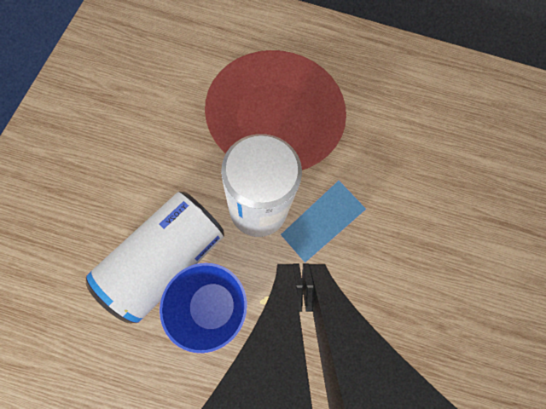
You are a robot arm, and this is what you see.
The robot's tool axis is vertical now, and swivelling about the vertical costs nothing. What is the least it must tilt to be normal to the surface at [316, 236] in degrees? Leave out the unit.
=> 29
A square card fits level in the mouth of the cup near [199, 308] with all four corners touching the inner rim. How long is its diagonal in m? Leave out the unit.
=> 0.070
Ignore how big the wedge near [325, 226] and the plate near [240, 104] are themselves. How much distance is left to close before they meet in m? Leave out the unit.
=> 0.033
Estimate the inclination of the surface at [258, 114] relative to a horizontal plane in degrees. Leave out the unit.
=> 0
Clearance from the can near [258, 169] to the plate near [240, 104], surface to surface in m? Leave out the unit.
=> 0.005
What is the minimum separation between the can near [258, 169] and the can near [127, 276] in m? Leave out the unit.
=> 0.015
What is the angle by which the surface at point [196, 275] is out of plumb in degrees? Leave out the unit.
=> 11
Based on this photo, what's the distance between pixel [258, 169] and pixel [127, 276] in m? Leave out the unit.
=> 0.149
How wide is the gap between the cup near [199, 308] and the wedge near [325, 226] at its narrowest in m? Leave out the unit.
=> 0.079
